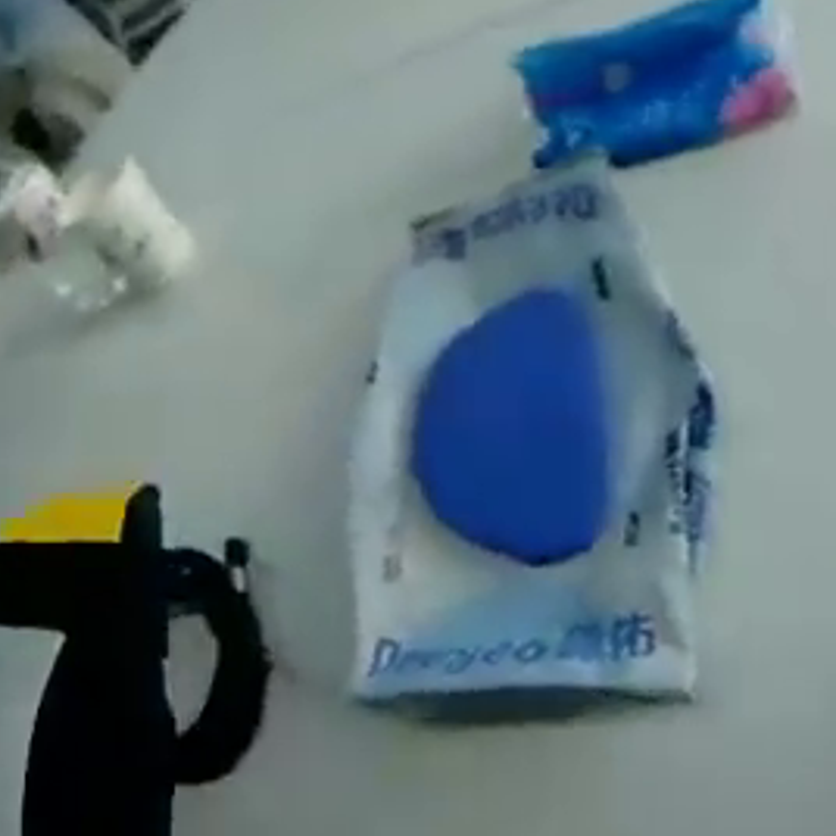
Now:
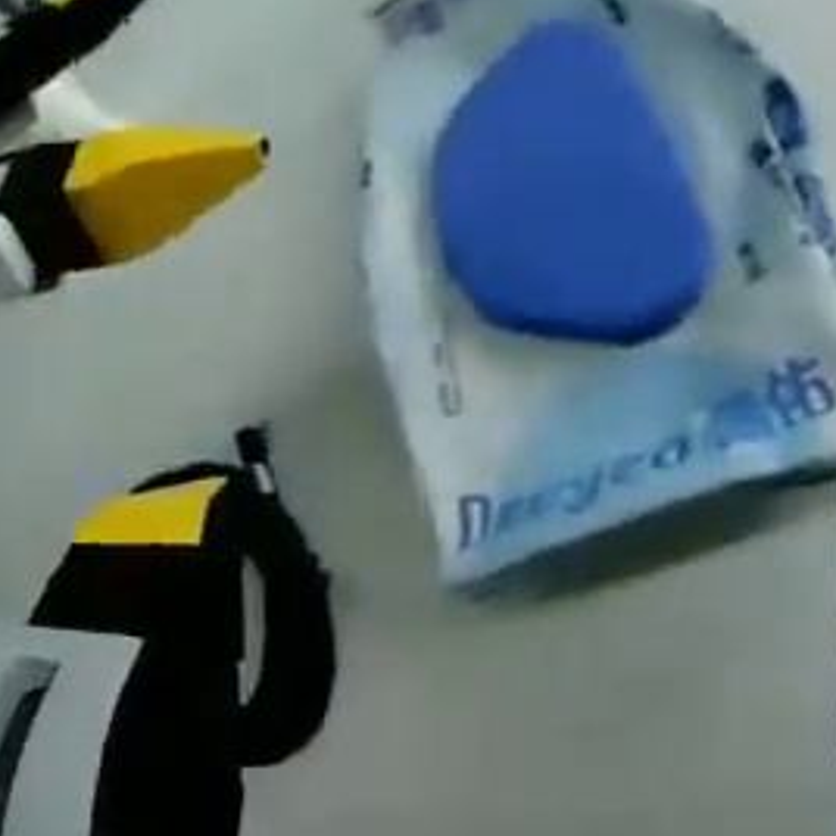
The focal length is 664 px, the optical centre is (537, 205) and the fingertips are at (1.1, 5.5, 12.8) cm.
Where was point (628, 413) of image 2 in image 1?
[512, 614]
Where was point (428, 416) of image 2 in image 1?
[372, 576]
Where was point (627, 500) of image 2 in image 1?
[488, 675]
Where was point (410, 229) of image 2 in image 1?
[393, 429]
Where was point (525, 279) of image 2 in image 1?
[467, 496]
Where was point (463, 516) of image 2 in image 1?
[377, 652]
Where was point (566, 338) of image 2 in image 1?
[486, 548]
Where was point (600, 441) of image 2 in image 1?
[486, 628]
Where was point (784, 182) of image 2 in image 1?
[677, 476]
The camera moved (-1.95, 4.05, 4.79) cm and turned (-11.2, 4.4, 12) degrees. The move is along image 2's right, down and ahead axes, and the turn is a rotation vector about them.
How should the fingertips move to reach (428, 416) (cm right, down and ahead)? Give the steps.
Same point in image 1: (372, 576)
Lens distortion: too large to triangulate
Estimated depth ≈ 15.8 cm
Right of the camera ≈ -2.7 cm
Down from the camera ≈ 5.3 cm
Offset = (right, down, depth) − fingertips = (-2.7, 5.3, 15.8) − (1.1, 5.5, 12.8) = (-3.8, -0.2, 3.0) cm
Between the fingers? no
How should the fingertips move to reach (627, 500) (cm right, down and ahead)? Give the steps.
Same point in image 1: (488, 675)
Lens distortion: significant, but it mostly cancels in the depth
With the camera's turn undone = (488, 675) rotated by (11.2, -4.4, -12) degrees = (521, 509)
Parallax in x = 521 − 627 = -106 px
Pixels from centre = 521 − 537 = -16 px
Depth = (focal length × move right − pixels from centre × move ahead) ÷ parallax = (664 × (-1.95) − (-16) × 4.79) ÷ (-106) = (-1294.8 − (-76.64)) ÷ (-106) = -1218.16 ÷ (-106) = 11.5 cm
Right of the camera ≈ 1.7 cm
Down from the camera ≈ 5.5 cm
Offset = (right, down, depth) − fingertips = (1.7, 5.5, 11.5) − (1.1, 5.5, 12.8) = (0.6, 0.0, -1.3) cm
Between the fingers? yes
